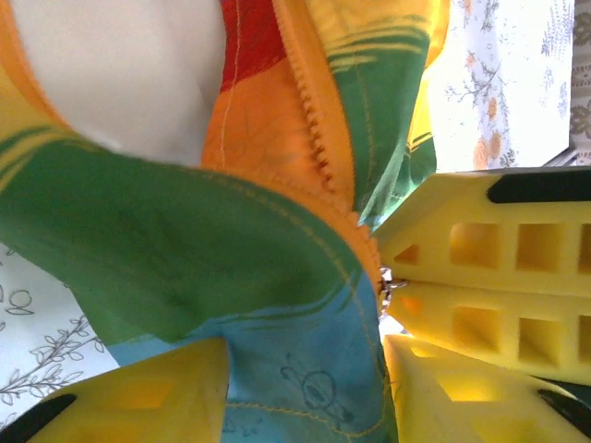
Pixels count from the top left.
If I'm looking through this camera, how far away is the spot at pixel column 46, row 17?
Approximately 10.8cm
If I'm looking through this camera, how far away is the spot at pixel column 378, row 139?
Approximately 9.6cm
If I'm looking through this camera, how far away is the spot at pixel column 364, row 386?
Approximately 8.4cm
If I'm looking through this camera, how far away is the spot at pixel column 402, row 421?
Approximately 8.3cm
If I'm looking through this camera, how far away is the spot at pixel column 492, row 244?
Approximately 7.7cm
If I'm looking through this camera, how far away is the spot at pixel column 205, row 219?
Approximately 8.2cm
